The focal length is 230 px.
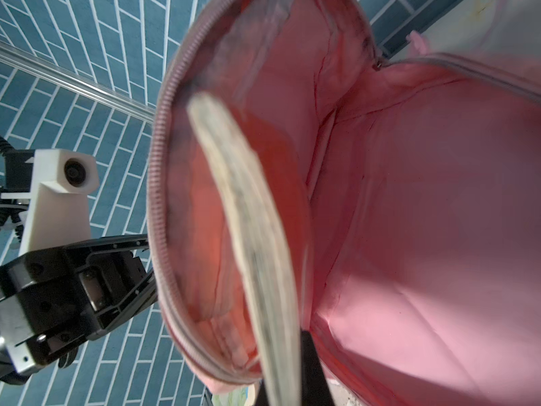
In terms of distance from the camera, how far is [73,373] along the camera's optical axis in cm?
59.4

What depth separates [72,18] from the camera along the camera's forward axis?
0.52 meters

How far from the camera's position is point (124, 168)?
725 mm

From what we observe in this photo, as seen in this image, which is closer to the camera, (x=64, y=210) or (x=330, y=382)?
(x=64, y=210)

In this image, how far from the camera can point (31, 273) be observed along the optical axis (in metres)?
0.14

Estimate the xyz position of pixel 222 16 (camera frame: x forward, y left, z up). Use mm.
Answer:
(80, 15, 58)

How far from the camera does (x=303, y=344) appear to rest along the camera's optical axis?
8.1 centimetres

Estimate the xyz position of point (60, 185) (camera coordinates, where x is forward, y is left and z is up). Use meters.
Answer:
(0.179, 0.149, 0.011)

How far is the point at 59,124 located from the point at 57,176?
676mm

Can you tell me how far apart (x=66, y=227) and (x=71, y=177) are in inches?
1.39

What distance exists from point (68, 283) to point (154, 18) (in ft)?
1.61

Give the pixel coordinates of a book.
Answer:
(249, 225)

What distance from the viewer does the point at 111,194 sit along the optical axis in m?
0.70

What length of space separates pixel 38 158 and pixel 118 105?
673mm

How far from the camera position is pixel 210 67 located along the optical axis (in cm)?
8.4

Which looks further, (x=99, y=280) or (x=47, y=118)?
(x=47, y=118)

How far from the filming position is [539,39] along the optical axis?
192 millimetres
